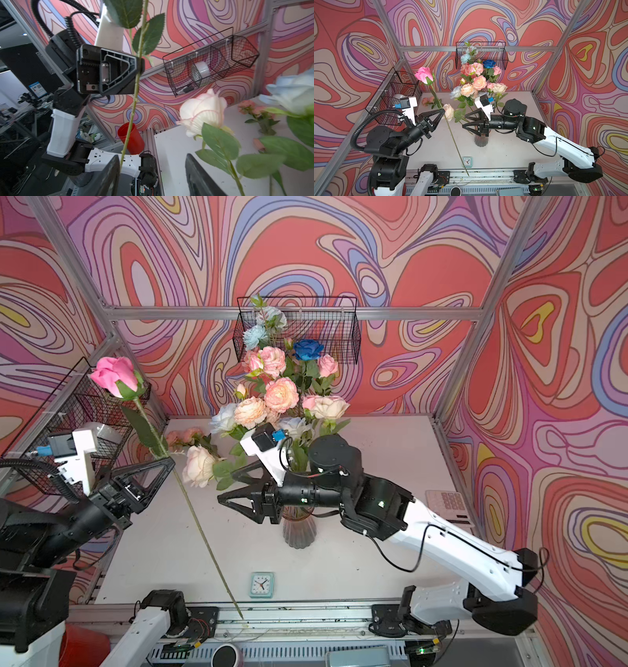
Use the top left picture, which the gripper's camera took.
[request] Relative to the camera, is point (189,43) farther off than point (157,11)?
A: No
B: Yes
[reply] B
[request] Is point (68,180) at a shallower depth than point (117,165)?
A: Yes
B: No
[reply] B
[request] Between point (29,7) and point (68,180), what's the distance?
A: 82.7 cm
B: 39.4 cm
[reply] A
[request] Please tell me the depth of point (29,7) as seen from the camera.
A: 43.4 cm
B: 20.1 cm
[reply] A
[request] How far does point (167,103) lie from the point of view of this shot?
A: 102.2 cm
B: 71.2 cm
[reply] B
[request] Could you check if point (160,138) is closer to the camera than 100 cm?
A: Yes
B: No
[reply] A
